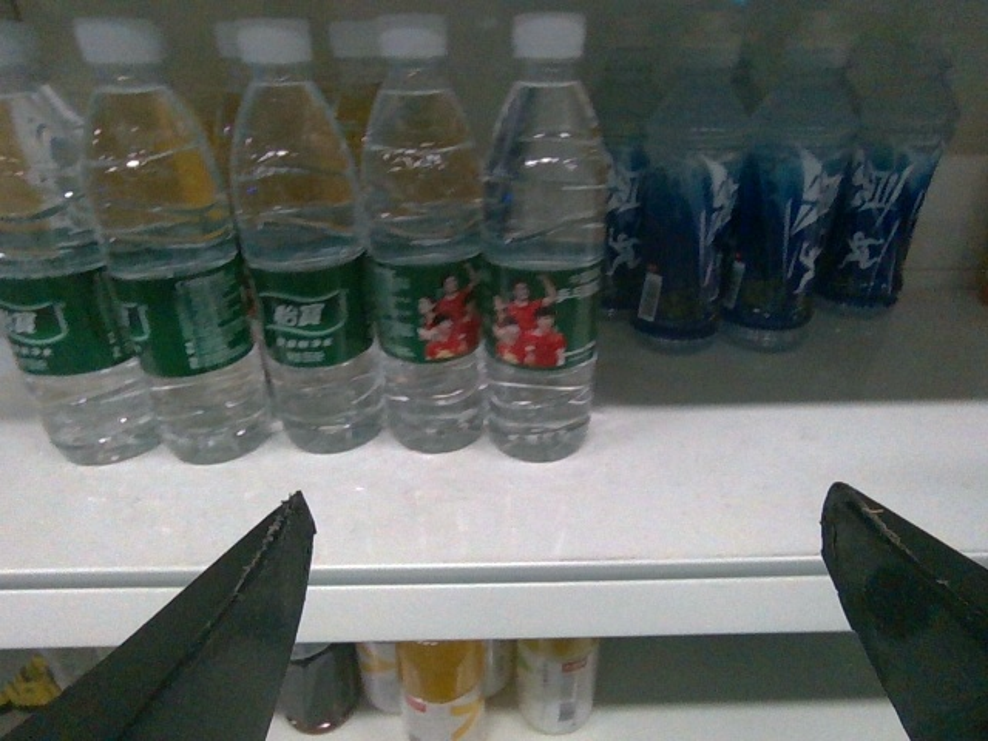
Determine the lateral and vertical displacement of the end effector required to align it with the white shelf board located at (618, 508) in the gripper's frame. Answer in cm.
right 4.8cm, down 14.9cm

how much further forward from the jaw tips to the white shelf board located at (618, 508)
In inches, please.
approximately 6.7in

